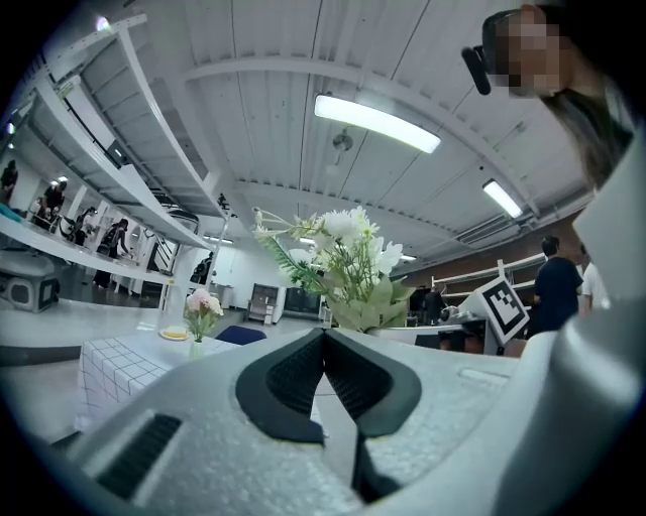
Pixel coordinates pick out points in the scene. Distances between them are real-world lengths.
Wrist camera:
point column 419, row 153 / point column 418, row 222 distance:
170.9 cm
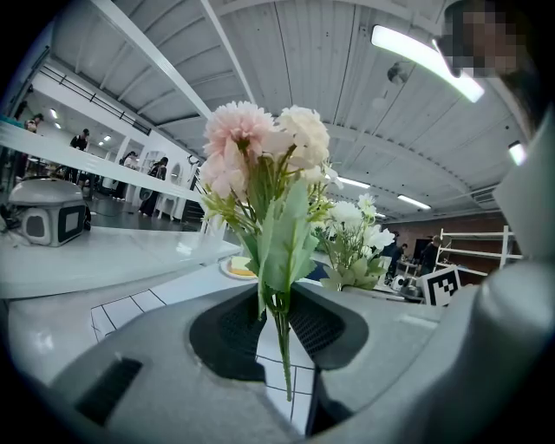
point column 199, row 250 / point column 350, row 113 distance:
266.4 cm
